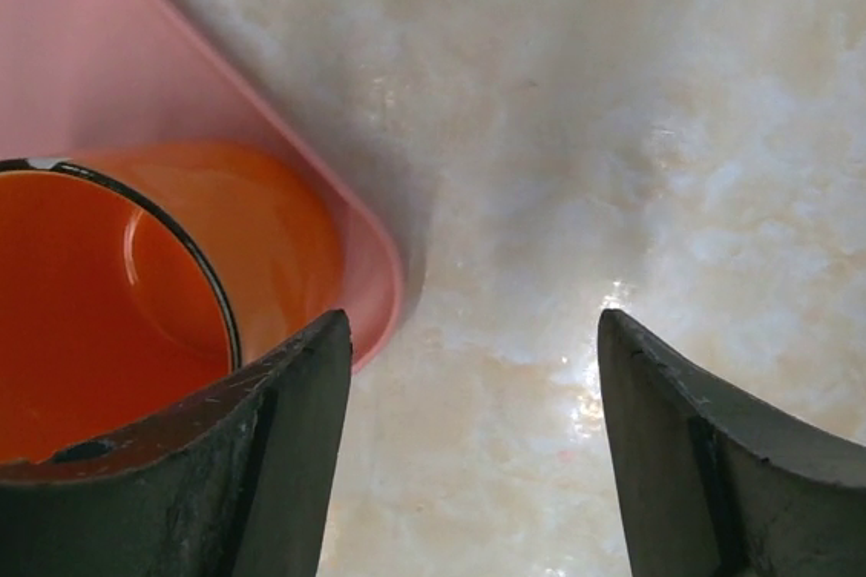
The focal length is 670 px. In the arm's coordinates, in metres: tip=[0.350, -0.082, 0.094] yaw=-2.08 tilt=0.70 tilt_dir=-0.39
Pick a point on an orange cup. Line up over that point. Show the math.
Orange cup: at (100, 275)
Where the gripper would land: (501, 254)
Gap right in the picture ≈ -0.131 m
Gap up in the picture ≈ -0.006 m
Picture right, in the arm's axes = (cos(yaw), sin(yaw)) = (cos(-2.08), sin(-2.08)) = (-0.487, -0.873)
Picture up, in the arm's axes = (-sin(yaw), cos(yaw)) = (0.873, -0.487)
Move = gap right × picture right + gap up × picture up = -0.131 × (-0.487, -0.873) + (-0.006) × (0.873, -0.487) = (0.059, 0.117) m
Target = tip + move = (0.350, -0.082) + (0.059, 0.117) = (0.409, 0.035) m
Length of the move = √(0.059² + 0.117²) = 0.131 m
Lined up before moving (within 0.02 m)? 0.131 ≥ 0.02, so no
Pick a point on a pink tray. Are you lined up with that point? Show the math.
Pink tray: at (23, 52)
Where the gripper would land: (501, 254)
Gap right in the picture ≈ -0.166 m
Gap up in the picture ≈ 0.068 m
Picture right, in the arm's axes = (cos(yaw), sin(yaw)) = (cos(-2.08), sin(-2.08)) = (-0.487, -0.873)
Picture up, in the arm's axes = (-sin(yaw), cos(yaw)) = (0.873, -0.487)
Move = gap right × picture right + gap up × picture up = -0.166 × (-0.487, -0.873) + 0.068 × (0.873, -0.487) = (0.140, 0.112) m
Target = tip + move = (0.350, -0.082) + (0.140, 0.112) = (0.490, 0.030) m
Length of the move = √(0.140² + 0.112²) = 0.179 m
Lined up (within 0.02 m)? 0.179 ≥ 0.02, so no
